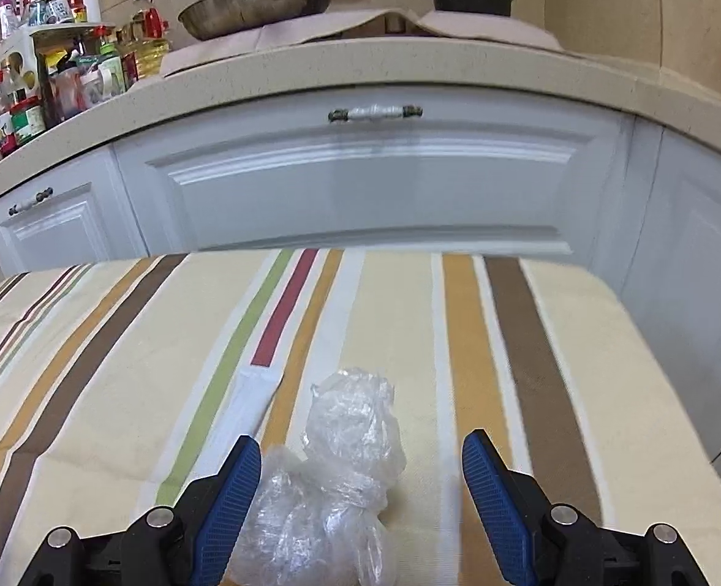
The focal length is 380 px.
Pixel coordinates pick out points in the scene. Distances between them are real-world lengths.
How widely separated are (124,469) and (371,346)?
14.7cm

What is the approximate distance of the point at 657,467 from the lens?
12.0 centimetres

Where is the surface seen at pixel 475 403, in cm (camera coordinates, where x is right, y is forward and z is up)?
(5.4, 16.5, -5.1)

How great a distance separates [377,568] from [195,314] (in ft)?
0.684

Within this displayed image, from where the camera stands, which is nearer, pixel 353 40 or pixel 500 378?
pixel 500 378

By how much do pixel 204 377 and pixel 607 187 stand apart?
627mm

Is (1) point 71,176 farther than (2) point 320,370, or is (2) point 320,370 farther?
(1) point 71,176

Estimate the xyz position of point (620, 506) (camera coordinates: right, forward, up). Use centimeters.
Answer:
(11.1, 11.0, -8.4)

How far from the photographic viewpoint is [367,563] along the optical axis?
85mm

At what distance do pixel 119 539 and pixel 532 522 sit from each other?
9.8 centimetres

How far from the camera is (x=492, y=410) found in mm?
161

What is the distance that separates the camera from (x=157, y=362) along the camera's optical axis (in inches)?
8.06

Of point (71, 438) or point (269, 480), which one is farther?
point (71, 438)

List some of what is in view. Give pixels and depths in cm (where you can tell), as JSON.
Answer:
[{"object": "crumpled clear plastic bag", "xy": [333, 493]}, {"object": "striped tablecloth", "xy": [79, 377], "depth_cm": 19.8}, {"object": "white wrapper", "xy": [245, 407], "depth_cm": 17.3}]

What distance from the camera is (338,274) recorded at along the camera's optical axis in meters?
0.269

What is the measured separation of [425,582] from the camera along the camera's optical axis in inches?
3.93

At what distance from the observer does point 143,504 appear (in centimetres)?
12.6

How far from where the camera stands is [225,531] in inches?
2.94
